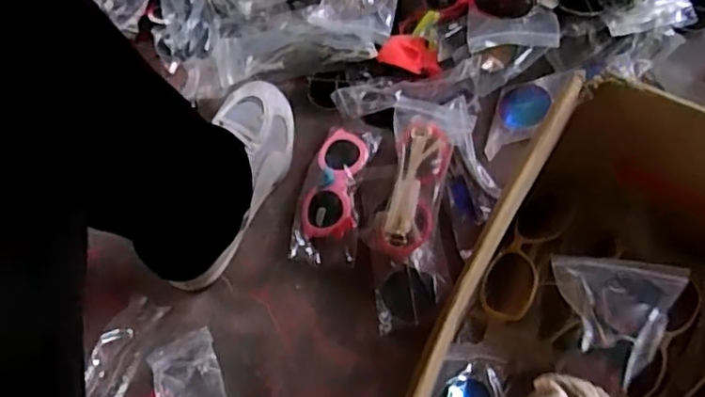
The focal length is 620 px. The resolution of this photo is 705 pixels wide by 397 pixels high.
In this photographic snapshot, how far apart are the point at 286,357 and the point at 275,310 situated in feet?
0.169

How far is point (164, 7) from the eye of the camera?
75.6cm

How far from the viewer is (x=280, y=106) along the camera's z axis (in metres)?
0.712

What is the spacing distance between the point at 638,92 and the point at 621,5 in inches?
10.99

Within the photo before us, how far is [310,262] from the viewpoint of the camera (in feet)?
2.216

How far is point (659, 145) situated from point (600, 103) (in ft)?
0.213

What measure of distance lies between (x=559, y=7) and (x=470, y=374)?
43.2cm

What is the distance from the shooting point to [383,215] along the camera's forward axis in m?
0.670

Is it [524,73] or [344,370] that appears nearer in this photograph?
[344,370]

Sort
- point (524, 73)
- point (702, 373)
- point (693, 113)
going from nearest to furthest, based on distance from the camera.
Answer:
point (693, 113), point (702, 373), point (524, 73)

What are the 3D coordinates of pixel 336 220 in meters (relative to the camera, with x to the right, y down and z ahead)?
(-0.018, 0.024, 0.677)

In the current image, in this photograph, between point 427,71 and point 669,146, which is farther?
point 427,71

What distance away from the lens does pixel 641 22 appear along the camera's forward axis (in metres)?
0.671

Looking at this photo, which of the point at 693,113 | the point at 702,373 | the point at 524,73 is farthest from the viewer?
the point at 524,73

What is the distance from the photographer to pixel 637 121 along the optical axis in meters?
0.479

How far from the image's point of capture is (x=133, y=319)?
0.672 meters

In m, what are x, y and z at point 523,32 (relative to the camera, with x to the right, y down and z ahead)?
(0.188, -0.183, 0.679)

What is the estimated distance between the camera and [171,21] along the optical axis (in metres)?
0.749

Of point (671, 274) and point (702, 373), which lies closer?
point (671, 274)

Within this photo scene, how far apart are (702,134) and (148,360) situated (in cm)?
55.8

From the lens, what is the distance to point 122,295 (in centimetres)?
71.0

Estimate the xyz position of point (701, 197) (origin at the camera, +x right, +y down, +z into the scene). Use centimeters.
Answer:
(30.3, -0.1, 53.4)

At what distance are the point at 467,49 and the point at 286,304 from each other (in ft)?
1.175
